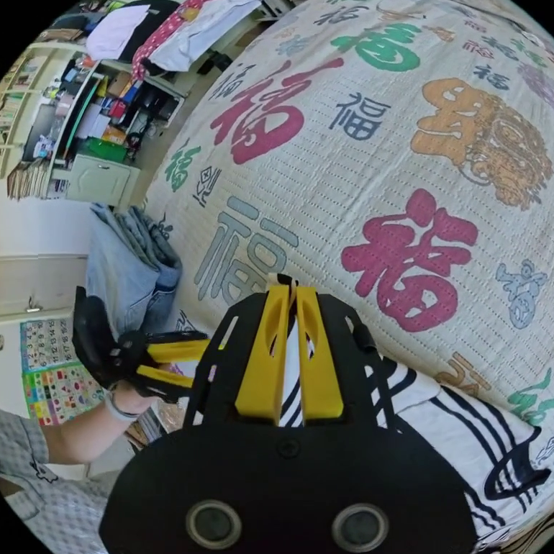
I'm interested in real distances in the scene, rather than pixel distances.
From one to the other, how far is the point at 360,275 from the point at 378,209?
0.212ft

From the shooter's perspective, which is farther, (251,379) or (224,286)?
(224,286)

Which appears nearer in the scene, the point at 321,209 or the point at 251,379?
the point at 251,379

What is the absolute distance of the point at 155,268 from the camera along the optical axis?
273mm

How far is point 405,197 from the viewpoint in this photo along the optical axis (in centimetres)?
15.2

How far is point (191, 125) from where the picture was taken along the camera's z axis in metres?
0.338

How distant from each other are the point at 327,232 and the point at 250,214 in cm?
10.2

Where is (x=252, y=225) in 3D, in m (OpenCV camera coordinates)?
(-0.029, -0.062, 0.238)

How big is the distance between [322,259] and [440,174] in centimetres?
14.3

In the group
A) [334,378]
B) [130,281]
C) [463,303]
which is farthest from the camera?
[130,281]

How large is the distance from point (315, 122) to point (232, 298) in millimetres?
238

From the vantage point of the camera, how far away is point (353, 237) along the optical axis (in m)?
0.178

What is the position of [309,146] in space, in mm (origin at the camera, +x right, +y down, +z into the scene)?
(34, -147, 200)

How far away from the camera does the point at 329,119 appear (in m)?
0.187

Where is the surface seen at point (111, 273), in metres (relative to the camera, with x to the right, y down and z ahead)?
(-0.252, -0.009, 0.250)

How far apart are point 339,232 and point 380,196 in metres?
0.052

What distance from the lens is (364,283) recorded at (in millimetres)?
173

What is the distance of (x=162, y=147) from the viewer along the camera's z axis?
130.0 centimetres

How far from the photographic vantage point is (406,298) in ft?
0.500

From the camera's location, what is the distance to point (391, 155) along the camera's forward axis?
156 mm

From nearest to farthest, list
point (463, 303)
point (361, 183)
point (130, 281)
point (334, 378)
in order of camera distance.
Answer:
point (334, 378) < point (463, 303) < point (361, 183) < point (130, 281)

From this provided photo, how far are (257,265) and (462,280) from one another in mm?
210

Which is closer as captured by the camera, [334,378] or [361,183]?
[334,378]
